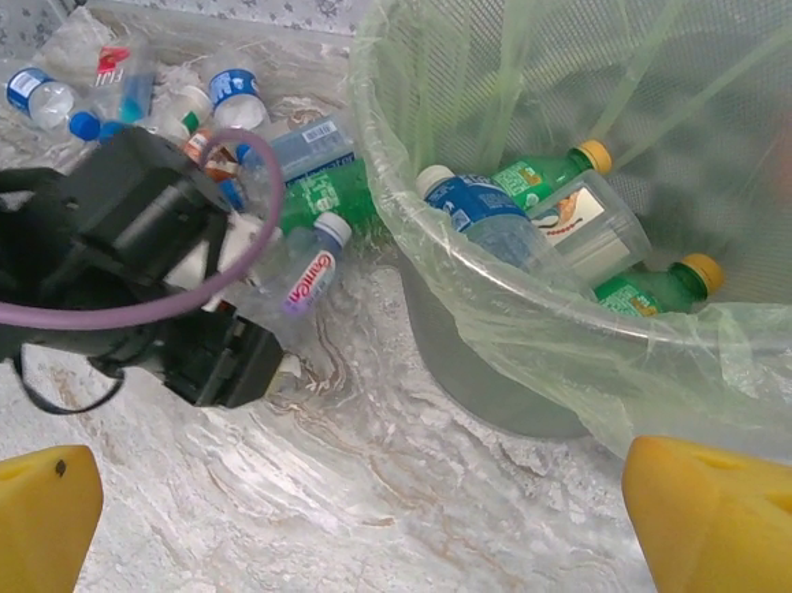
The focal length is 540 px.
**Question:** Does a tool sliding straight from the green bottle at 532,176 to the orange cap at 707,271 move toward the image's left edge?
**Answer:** no

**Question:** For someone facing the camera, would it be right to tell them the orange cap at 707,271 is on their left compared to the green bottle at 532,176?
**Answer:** yes

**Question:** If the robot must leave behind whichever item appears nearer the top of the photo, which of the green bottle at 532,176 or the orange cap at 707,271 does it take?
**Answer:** the orange cap

